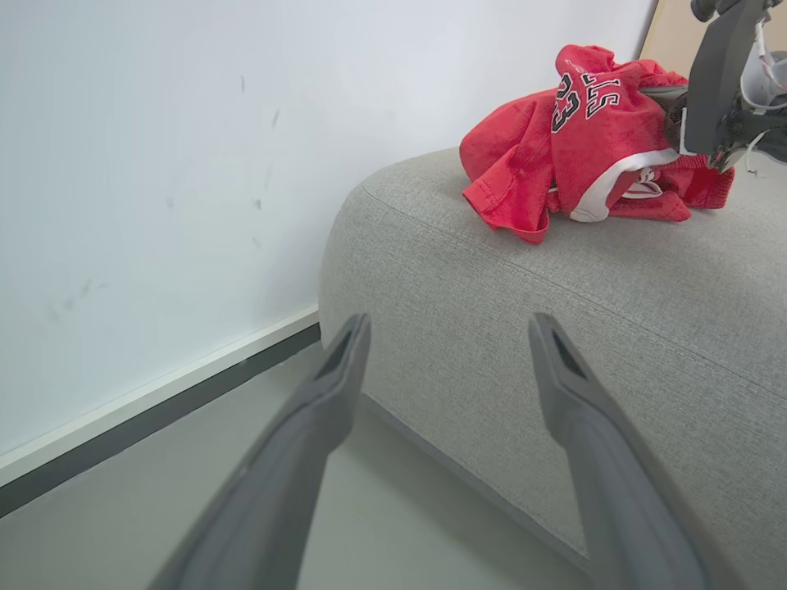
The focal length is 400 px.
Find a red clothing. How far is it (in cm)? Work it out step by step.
Position in the image: (575, 136)
Edge pixels: (577, 46), (604, 218)
Span in pixels = √((604 - 577)² + (218 - 46)²) = 174 px
Real span ≈ 13.1 cm
Distance = focal length × real span / span in pixels = 400 × 13.1 / 174 = 30.1 cm
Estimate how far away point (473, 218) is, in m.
0.343
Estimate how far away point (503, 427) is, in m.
0.342
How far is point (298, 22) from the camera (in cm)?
39.8
